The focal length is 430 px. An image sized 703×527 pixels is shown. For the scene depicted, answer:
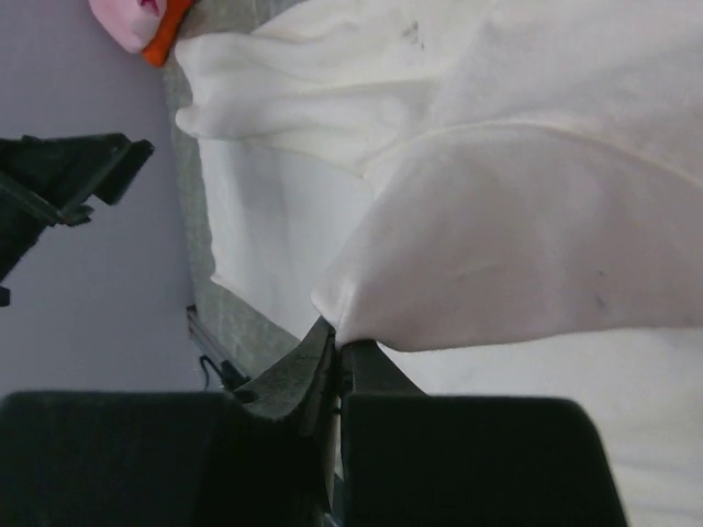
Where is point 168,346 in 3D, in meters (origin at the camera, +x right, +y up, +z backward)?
(-0.390, -0.173, -0.874)

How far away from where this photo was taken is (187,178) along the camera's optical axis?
2.273ft

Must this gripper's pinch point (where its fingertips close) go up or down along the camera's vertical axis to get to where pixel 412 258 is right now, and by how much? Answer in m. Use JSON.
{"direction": "up", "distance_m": 0.020}

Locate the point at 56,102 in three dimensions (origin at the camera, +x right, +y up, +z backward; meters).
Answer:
(-0.461, 0.241, -0.647)

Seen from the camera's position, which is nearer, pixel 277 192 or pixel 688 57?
pixel 688 57

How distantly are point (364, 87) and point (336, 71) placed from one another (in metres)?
0.037

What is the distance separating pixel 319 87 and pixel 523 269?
0.242 m

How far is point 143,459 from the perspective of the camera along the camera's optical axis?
0.031 meters

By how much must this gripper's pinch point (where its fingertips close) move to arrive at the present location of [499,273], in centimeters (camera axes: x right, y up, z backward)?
(6.7, 1.3, -4.2)

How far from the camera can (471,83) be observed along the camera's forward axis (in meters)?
0.239

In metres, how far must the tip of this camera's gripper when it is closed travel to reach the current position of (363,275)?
0.015

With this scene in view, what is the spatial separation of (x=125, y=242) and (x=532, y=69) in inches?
29.50

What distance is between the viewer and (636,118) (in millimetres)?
180

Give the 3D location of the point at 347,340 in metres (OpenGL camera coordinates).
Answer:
(-0.003, -0.020, -0.108)

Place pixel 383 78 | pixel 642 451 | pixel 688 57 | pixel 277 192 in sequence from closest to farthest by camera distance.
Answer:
1. pixel 688 57
2. pixel 642 451
3. pixel 383 78
4. pixel 277 192

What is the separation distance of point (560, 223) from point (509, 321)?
5.2 centimetres

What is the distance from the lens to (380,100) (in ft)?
0.981

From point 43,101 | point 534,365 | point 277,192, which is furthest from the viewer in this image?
point 43,101

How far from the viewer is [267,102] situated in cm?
42.7

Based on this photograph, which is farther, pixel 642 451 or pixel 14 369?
pixel 14 369

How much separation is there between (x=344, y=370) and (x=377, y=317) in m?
0.044

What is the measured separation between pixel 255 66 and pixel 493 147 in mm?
305

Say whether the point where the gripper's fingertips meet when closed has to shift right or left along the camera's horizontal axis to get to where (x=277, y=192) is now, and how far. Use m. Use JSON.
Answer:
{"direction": "left", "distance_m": 0.082}

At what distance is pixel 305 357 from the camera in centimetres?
9.6

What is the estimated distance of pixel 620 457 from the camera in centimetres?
21.9

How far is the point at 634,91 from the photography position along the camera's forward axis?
0.179 m

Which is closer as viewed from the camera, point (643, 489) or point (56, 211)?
point (643, 489)
